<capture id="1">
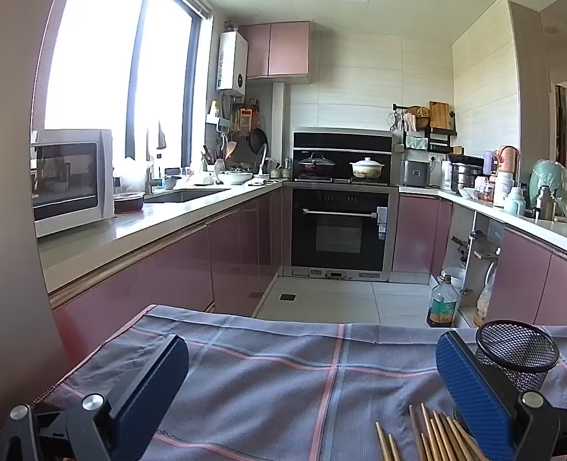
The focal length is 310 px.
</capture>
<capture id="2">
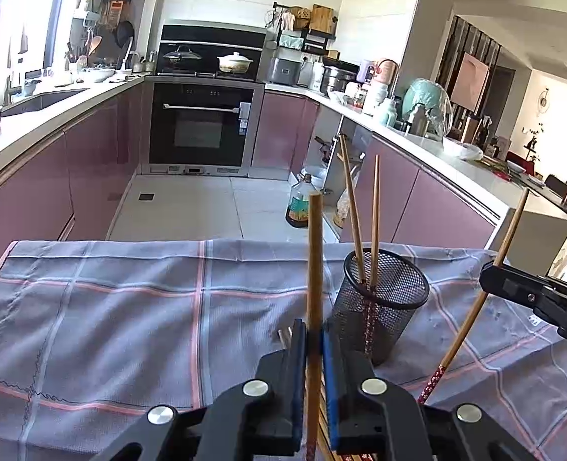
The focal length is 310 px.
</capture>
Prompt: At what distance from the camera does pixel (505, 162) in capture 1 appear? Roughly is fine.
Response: 1.5 m, roughly.

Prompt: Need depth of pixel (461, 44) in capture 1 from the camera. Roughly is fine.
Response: Roughly 2.1 m from the viewpoint.

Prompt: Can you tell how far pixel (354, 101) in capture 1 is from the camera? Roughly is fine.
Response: Pixel (354, 101) in capture 1 sits about 2.7 m away.

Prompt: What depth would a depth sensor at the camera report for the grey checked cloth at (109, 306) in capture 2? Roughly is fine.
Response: Estimated at 0.3 m.

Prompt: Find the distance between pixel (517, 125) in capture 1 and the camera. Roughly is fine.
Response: That's 1.4 m.

